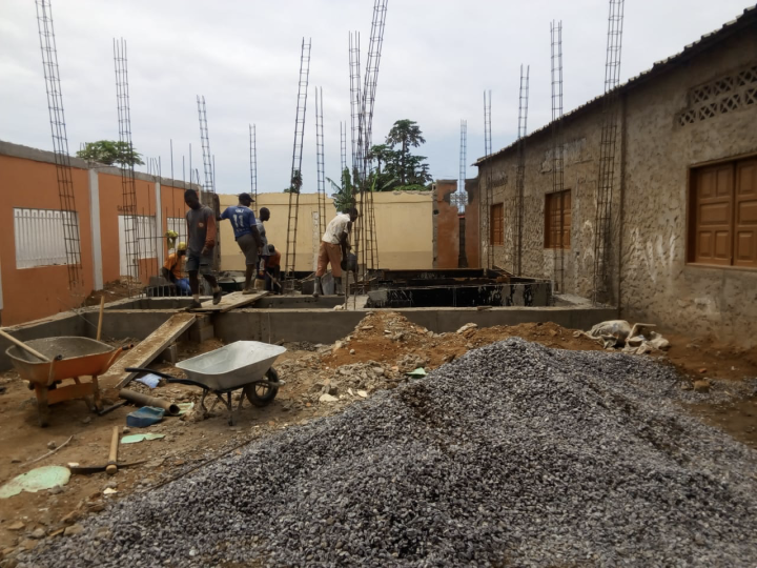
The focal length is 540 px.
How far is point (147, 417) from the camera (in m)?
4.762
